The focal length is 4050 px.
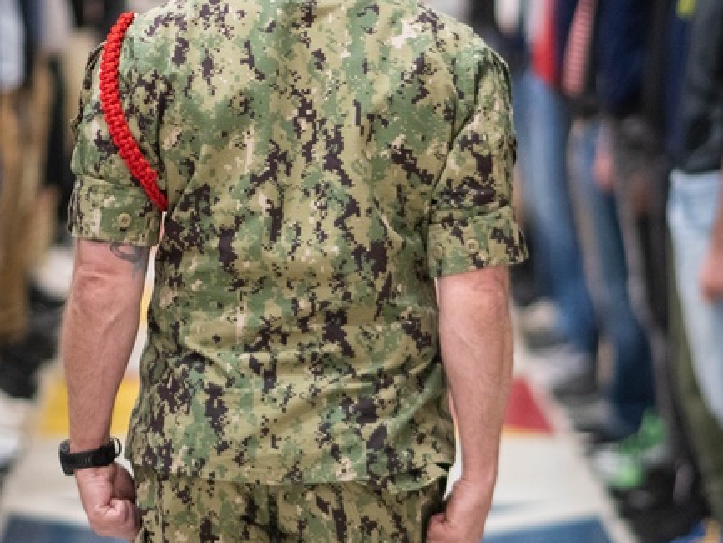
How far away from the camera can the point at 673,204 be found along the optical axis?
33.2 ft

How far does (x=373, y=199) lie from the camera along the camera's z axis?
5019 mm

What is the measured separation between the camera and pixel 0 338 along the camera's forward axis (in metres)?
15.3

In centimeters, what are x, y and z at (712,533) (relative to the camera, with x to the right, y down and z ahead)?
(91, 68, 1055)

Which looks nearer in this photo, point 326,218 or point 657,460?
point 326,218

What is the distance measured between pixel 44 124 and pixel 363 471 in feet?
35.1

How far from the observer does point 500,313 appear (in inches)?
199

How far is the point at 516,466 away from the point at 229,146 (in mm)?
7869

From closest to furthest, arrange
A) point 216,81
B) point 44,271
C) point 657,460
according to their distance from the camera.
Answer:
point 216,81 < point 657,460 < point 44,271

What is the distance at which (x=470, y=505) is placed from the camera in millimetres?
5122

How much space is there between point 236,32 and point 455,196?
0.34 meters

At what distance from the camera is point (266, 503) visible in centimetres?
512

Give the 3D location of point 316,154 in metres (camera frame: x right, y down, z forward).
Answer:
(-0.06, -0.14, 4.99)

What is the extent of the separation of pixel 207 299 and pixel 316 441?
23cm

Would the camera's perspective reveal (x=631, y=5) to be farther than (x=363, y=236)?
Yes

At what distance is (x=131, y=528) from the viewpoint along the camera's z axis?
5364mm

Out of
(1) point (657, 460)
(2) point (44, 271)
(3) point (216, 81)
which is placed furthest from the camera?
(2) point (44, 271)

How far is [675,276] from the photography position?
1057cm

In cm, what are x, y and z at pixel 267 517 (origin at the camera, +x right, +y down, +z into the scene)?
(-12, 31, 515)

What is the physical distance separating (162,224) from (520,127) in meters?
12.9

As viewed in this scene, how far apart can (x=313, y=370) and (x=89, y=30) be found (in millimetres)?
14540

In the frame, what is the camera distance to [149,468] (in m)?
5.20

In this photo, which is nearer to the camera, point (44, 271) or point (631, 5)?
point (631, 5)
